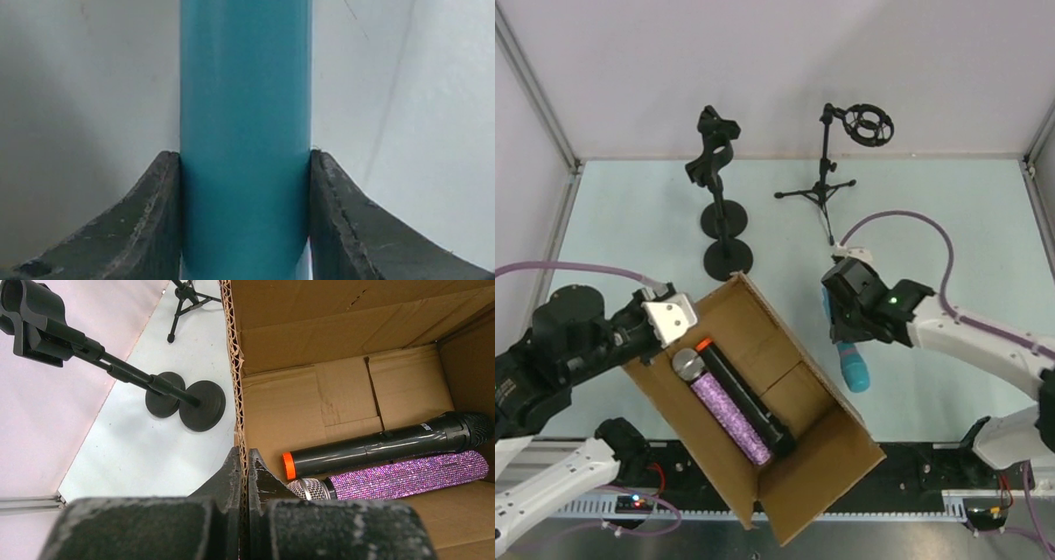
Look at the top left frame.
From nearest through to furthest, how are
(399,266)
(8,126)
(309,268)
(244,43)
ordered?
(399,266)
(244,43)
(309,268)
(8,126)

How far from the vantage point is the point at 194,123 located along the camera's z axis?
0.13m

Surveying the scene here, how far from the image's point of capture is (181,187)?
129 mm

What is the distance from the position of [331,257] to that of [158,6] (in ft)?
0.47

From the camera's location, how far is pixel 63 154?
0.832 feet

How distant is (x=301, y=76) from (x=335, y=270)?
0.153 feet

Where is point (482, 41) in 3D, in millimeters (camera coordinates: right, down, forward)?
(89, -37, 208)

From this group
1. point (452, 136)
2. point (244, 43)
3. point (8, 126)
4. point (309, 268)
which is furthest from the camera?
point (8, 126)

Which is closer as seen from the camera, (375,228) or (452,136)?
(375,228)

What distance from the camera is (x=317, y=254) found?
13.4cm

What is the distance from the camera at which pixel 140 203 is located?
0.11 m

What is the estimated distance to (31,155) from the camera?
0.26 m

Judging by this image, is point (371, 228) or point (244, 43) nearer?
point (371, 228)

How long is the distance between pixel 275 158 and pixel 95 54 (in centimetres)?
13.1

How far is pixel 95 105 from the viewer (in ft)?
0.79

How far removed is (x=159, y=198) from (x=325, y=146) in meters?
0.14

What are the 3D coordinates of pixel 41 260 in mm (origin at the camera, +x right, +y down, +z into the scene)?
(-29, 17, 79)

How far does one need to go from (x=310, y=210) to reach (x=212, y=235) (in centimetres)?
2.4

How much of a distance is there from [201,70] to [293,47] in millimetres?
22

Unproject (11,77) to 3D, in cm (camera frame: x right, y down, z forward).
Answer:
(-10.3, -2.7, 24.2)

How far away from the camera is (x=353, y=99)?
0.23 metres

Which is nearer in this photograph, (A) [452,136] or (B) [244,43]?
(B) [244,43]

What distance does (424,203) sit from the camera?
9.37 inches
